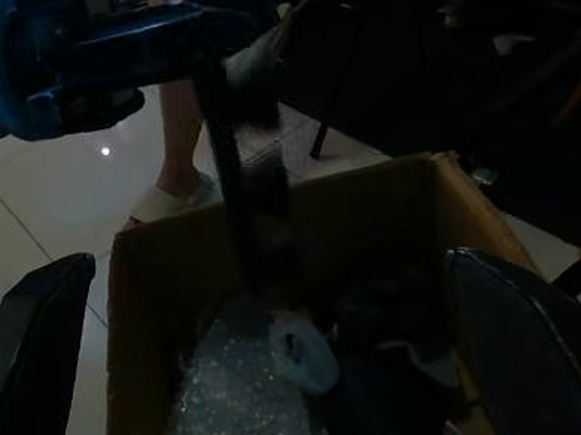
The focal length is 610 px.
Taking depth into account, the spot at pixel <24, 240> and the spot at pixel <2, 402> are 1333 millimeters apart.
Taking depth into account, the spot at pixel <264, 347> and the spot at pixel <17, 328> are 451 millimeters apart.
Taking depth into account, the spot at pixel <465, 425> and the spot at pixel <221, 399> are 188 millimeters apart.
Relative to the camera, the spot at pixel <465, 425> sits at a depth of 486 millimeters.
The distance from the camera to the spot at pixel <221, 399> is 487 millimeters.
